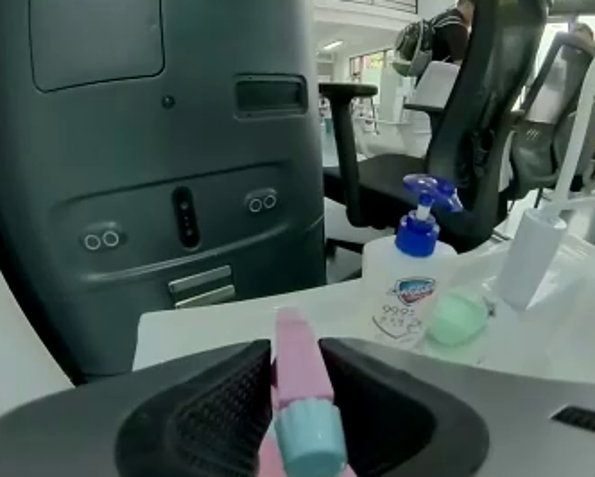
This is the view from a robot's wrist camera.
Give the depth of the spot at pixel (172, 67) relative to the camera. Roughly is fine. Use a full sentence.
The scene depth at the spot at pixel (172, 67) is 26 cm.

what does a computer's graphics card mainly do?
renders images for the display

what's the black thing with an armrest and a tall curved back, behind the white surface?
an office chair

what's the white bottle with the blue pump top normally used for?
dispensing liquid soap

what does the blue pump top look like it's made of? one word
plastic

